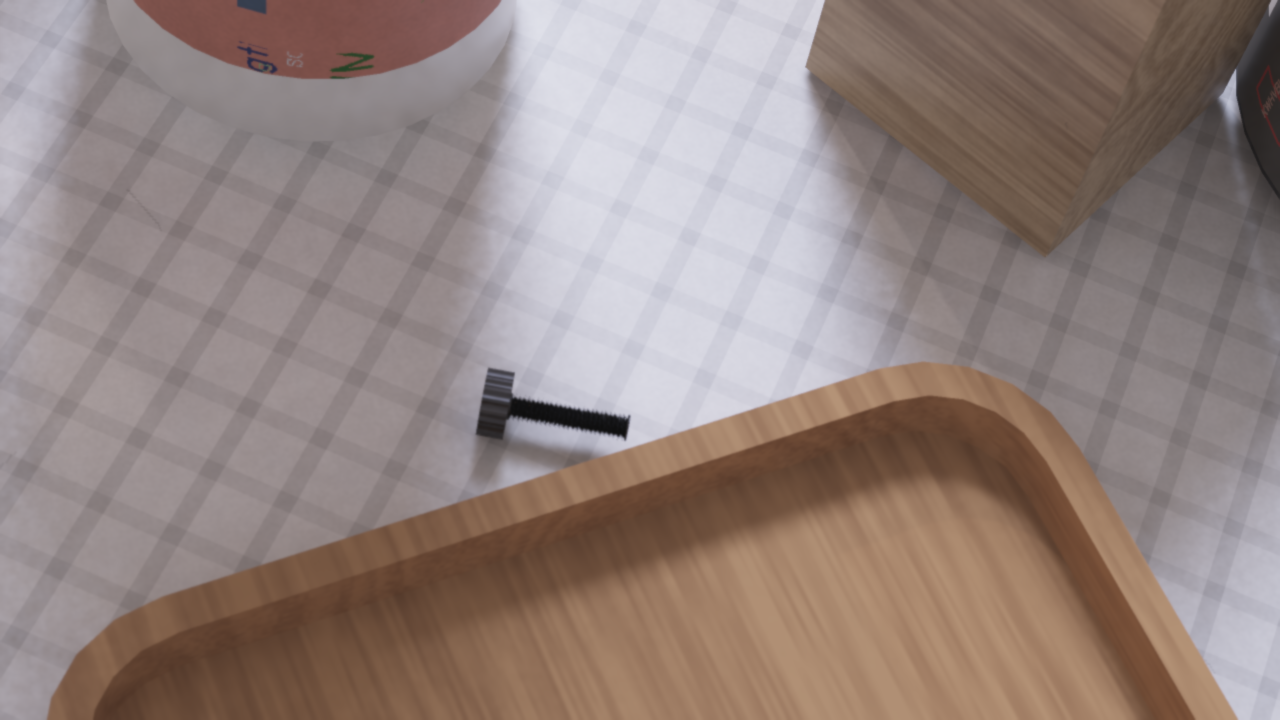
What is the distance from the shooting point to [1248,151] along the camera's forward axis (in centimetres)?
39.9

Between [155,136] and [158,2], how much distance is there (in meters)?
0.02

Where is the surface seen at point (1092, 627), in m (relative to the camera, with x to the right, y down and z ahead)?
(0.062, 0.037, 0.346)

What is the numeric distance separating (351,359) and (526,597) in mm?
46

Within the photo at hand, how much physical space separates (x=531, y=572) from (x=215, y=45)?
9.0 cm

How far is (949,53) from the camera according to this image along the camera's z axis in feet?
1.21

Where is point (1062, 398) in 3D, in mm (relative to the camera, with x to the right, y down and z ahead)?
(62, 6, 369)

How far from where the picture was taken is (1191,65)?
1.216 ft

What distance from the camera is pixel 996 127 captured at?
371mm

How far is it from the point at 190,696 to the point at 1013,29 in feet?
0.48

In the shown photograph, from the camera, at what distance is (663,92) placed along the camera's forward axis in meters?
0.39

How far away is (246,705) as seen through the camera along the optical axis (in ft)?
1.06

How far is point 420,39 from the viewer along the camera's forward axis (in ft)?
1.19

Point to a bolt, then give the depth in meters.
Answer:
(510, 405), 0.348 meters

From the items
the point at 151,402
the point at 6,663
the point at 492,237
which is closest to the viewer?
the point at 6,663

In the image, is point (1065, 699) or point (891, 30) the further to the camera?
point (891, 30)

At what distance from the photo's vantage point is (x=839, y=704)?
33.4cm

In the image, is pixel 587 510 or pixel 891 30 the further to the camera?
pixel 891 30
